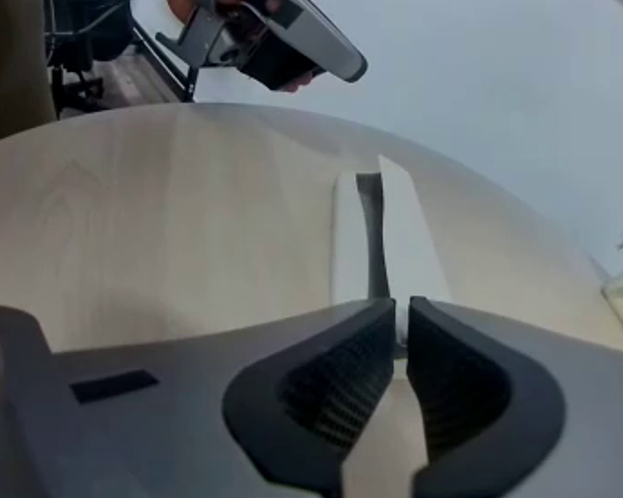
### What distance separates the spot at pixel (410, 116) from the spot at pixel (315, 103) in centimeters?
37.9 centimeters

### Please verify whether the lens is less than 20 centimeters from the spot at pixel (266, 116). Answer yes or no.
No

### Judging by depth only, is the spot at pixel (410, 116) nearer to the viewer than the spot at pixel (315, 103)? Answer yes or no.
Yes

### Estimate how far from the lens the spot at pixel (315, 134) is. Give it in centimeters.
29.6 centimeters

